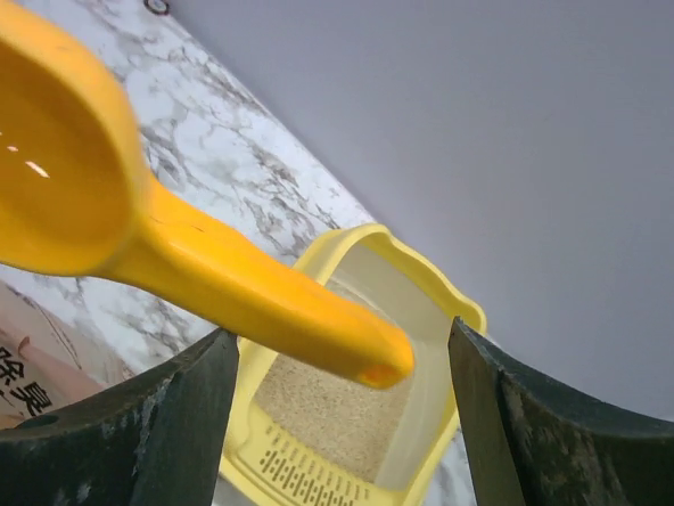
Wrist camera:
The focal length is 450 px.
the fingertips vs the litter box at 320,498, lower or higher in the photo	higher
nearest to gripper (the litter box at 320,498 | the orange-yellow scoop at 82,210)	orange-yellow scoop
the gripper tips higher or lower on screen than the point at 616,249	lower
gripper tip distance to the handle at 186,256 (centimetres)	5.7
